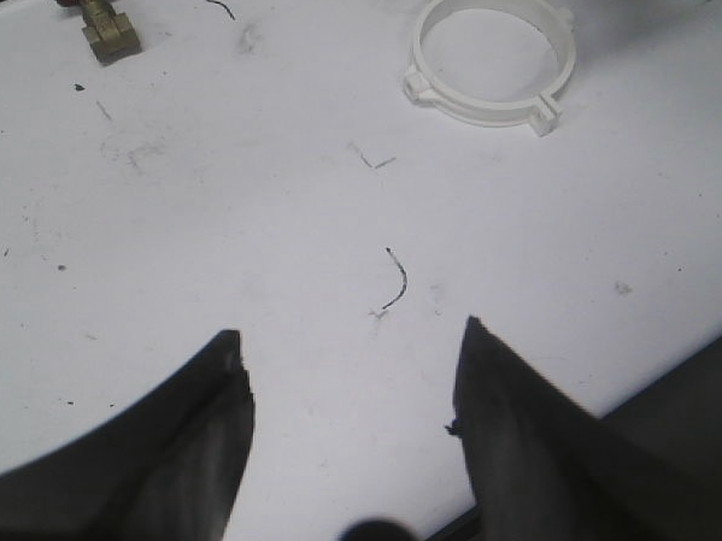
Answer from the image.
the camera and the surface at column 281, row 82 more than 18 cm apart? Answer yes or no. Yes
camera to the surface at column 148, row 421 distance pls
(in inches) Depth: 3.3 in.
